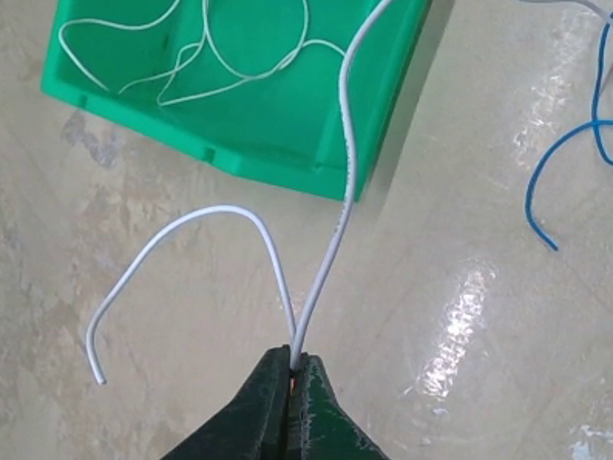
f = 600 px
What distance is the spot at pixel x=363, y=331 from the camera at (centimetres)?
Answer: around 33.4 cm
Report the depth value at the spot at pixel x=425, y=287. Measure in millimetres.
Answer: around 316 mm
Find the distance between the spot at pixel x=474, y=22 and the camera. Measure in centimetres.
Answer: around 30.0 cm
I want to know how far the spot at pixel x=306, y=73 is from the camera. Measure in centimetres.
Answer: around 34.3 cm
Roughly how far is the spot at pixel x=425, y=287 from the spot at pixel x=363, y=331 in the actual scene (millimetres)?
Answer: around 44 mm
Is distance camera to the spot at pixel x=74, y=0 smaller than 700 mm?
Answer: yep
